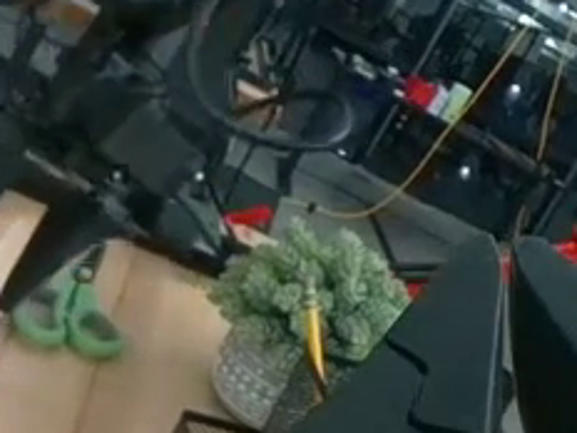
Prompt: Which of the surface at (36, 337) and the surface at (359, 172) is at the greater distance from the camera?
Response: surface at (359, 172)

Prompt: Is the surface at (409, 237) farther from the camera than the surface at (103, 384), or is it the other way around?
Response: surface at (409, 237)

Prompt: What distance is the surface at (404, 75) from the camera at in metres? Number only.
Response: 4.34

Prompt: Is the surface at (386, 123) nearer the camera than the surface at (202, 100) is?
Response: no

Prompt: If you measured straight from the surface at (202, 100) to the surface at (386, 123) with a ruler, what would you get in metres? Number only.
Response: 4.02

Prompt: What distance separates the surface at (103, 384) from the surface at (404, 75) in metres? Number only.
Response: 3.94

